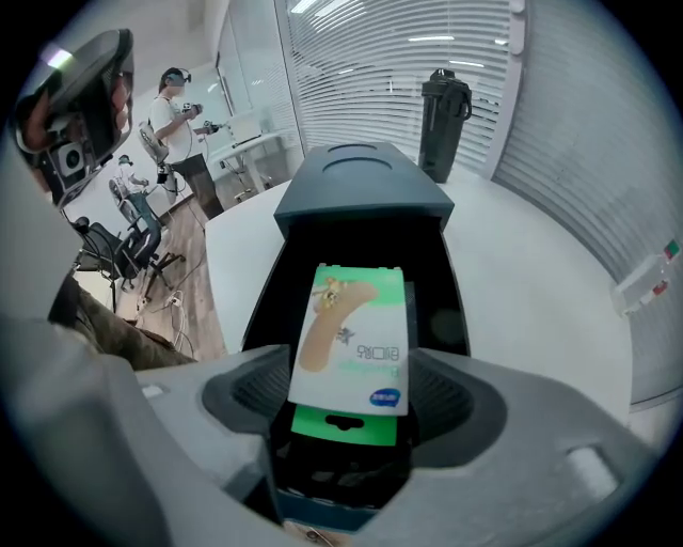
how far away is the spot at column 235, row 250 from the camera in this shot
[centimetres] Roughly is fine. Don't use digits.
twenty-one centimetres
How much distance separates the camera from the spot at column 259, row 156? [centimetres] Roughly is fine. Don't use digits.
one hundred eighty-six centimetres
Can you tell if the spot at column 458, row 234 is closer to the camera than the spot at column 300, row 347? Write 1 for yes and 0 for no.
0
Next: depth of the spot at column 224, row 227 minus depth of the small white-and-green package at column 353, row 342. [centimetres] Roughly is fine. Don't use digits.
fifteen centimetres
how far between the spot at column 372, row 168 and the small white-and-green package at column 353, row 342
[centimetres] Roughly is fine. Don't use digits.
eighteen centimetres
